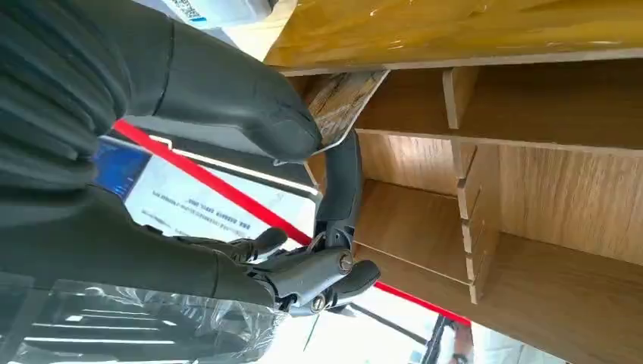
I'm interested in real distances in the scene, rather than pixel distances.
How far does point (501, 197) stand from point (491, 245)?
34 millimetres

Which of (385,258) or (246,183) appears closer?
(385,258)

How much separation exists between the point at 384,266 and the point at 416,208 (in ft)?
0.184

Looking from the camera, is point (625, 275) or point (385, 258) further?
point (385, 258)

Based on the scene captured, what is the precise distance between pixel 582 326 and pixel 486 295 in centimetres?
5.3

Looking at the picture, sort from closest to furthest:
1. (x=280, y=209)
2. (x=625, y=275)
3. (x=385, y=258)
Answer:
(x=625, y=275) < (x=385, y=258) < (x=280, y=209)

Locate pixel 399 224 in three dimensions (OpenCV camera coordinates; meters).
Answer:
(0.060, 0.031, 0.254)

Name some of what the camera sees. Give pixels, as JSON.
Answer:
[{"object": "card", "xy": [341, 99]}]

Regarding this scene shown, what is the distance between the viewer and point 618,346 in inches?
7.17

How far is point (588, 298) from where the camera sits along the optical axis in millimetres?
199

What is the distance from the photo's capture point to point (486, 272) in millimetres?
225

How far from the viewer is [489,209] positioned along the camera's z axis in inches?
7.87

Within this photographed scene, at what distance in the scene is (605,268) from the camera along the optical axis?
20.3 centimetres

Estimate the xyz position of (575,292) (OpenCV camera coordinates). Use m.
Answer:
(0.159, 0.067, 0.203)

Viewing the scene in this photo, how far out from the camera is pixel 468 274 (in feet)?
0.666

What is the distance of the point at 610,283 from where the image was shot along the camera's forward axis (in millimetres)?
198

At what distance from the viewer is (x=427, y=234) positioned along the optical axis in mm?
240

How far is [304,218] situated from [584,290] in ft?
10.115
